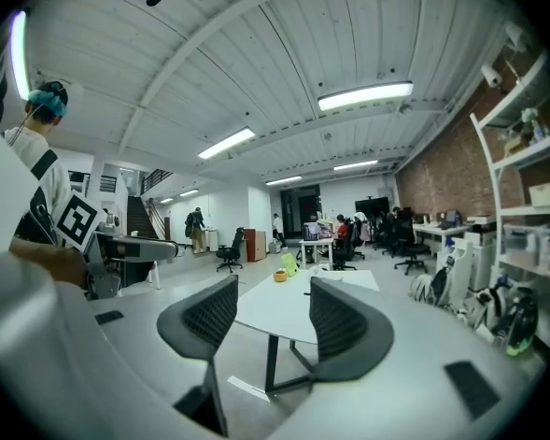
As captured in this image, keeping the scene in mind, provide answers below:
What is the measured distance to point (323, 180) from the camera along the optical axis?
488.1 cm

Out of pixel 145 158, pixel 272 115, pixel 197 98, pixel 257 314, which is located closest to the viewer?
pixel 257 314

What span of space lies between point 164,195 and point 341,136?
6730 mm

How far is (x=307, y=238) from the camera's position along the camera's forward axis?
2.55 meters

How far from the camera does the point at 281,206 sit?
217.92 inches

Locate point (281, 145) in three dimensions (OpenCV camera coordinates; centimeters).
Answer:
(15.7, -169.6, 296.5)

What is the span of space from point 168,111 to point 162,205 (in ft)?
18.38

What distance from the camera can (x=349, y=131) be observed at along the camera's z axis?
2418mm

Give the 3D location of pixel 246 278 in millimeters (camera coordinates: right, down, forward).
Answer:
(-600, 1243, 2839)

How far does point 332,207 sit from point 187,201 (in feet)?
18.91

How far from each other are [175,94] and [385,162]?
537.7 centimetres

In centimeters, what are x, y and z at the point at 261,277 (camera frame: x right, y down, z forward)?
(-26.6, 120.8, 284.1)

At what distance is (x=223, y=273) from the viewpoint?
3210 mm

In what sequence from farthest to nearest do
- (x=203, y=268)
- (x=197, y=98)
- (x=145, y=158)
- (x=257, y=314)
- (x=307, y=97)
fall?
(x=203, y=268), (x=145, y=158), (x=307, y=97), (x=197, y=98), (x=257, y=314)

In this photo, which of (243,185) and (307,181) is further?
(307,181)

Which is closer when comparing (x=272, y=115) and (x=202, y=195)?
(x=272, y=115)

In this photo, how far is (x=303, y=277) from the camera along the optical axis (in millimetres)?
949

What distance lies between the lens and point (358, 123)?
84.65 inches

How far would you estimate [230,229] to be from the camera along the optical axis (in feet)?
15.01

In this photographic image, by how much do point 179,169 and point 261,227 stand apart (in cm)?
308.7

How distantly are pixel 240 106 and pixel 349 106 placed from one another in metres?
1.72

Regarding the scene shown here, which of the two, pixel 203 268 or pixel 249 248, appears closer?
pixel 203 268

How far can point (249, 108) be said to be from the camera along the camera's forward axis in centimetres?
175.9
